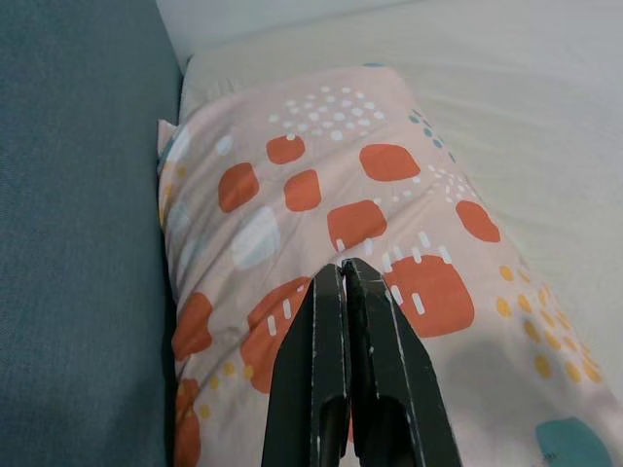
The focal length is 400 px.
**Question:** What distance separates the point at x=116, y=229 from the camera?
**Answer:** Approximately 34.1 centimeters.

**Question:** please estimate depth for the point at x=219, y=196
**Answer:** Approximately 39.8 centimeters.

**Question:** Does the point at x=398, y=413 sit beyond the 3 centimeters mark from the camera? Yes or no?
**Answer:** Yes.

**Question:** From the camera's viewpoint, is the point at x=225, y=130 closer in than the point at x=298, y=215? Yes or no?
**Answer:** No.

**Question:** Is the point at x=547, y=415 more in the foreground than the point at x=448, y=87? Yes or no?
**Answer:** Yes.

**Question:** What is the true 3D distance from the point at x=448, y=87 to the point at x=547, y=415?
**Answer:** Approximately 54.9 centimeters.

**Question:** how far apart the point at x=298, y=215 and the point at x=398, y=413
**Answer:** Approximately 29.8 centimeters.

